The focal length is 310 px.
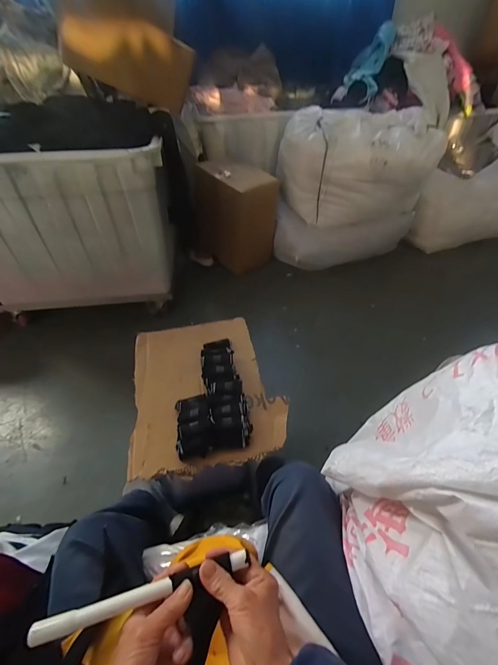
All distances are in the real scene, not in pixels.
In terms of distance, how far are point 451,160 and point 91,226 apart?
201.0 cm

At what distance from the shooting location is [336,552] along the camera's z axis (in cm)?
45.0

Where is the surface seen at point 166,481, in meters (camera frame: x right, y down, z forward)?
(-0.222, 0.398, 0.834)

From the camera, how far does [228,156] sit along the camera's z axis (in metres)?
1.748

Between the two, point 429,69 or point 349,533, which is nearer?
point 349,533

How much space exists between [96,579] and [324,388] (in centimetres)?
128.7

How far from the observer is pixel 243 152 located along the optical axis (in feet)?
5.719

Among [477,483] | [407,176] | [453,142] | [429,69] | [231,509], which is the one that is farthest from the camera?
[453,142]

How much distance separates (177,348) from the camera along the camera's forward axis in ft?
2.896

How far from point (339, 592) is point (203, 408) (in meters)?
0.408

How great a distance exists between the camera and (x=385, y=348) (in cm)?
151.7

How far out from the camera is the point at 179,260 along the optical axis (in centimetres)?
176.3

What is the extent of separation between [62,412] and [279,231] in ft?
4.174

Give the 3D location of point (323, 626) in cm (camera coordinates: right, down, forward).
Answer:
(9.6, 38.0, 40.3)

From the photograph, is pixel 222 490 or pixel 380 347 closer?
pixel 222 490

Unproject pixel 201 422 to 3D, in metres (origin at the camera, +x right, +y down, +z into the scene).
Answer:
(-0.106, 0.199, 0.690)

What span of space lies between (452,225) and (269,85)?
1394 mm

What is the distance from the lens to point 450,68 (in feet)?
5.749

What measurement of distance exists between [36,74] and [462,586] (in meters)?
1.952

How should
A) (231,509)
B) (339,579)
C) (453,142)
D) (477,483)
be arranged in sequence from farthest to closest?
(453,142), (231,509), (339,579), (477,483)

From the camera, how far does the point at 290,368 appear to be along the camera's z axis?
156.8cm

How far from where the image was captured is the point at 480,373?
0.382 metres

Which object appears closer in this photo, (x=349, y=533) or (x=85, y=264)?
(x=349, y=533)
